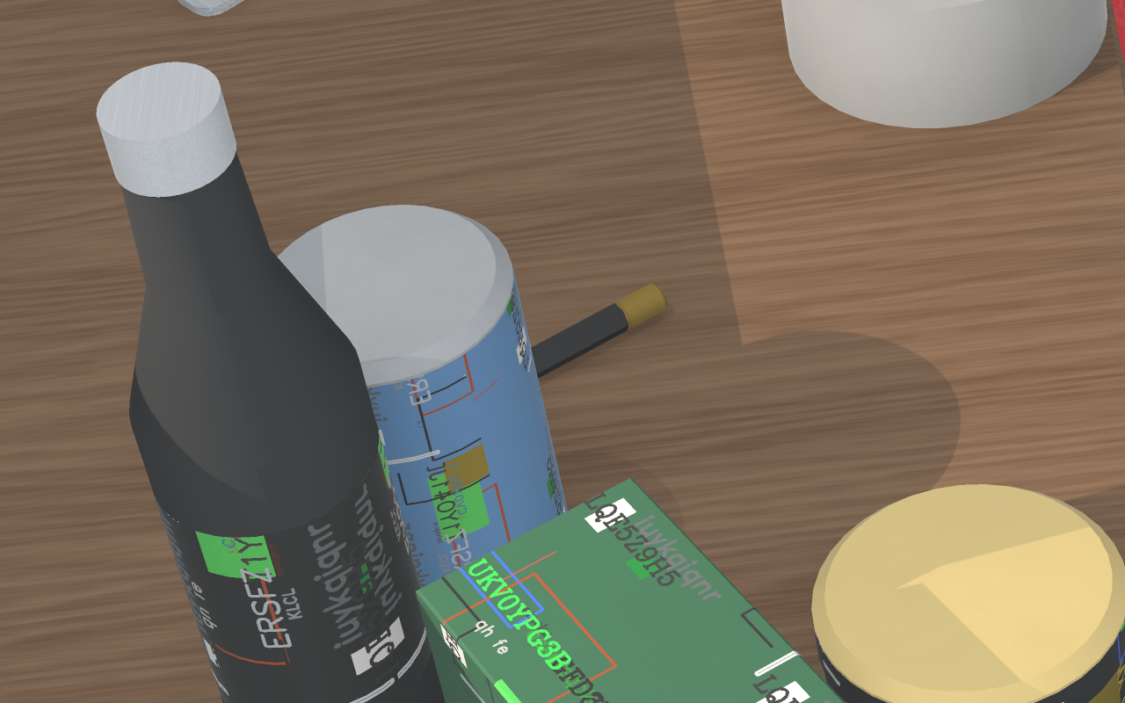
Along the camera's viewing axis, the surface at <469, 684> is 88.0 centimeters out.
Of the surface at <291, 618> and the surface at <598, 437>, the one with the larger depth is the surface at <598, 437>.
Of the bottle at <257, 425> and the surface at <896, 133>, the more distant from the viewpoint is the surface at <896, 133>.
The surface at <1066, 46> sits 114.1 centimeters from the camera.
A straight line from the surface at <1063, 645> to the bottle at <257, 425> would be 22.1 centimeters long.
